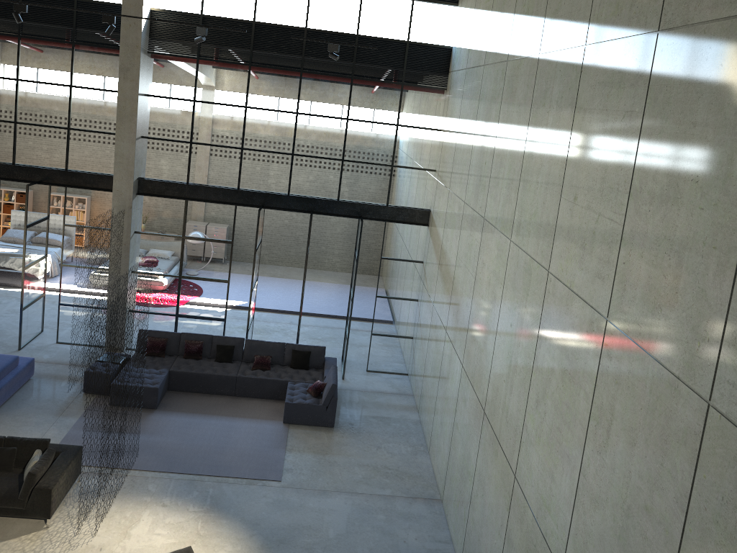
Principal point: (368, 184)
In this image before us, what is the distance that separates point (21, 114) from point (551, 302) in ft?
38.1

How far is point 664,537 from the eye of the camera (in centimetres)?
400

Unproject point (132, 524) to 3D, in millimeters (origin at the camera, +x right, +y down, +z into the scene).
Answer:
(-3216, 4627, 8590)

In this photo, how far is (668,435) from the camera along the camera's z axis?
4072 mm

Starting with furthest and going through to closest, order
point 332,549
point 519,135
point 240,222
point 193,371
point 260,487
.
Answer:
point 240,222 > point 193,371 > point 260,487 > point 332,549 > point 519,135

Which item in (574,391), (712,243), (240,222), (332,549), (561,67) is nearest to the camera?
(712,243)

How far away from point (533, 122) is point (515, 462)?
3810 mm

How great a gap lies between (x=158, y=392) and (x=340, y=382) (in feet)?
12.6

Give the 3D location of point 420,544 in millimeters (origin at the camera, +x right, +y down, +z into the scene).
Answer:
(734, 5071, 8887)

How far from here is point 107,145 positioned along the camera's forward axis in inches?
524

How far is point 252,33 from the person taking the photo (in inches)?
517

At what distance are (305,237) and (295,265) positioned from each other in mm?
1059

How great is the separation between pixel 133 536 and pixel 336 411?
15.4ft

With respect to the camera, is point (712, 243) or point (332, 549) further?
point (332, 549)

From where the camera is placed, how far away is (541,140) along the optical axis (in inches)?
281

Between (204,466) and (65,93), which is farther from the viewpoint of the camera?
(65,93)

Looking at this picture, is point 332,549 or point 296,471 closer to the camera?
point 332,549

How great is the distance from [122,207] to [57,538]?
6587 mm

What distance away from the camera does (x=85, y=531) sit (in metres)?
8.36

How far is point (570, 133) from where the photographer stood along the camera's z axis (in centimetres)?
631

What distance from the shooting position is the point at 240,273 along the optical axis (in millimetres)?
20478

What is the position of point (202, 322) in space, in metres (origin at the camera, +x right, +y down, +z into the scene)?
(-3.67, 3.05, 13.96)

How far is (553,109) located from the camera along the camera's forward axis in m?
6.86
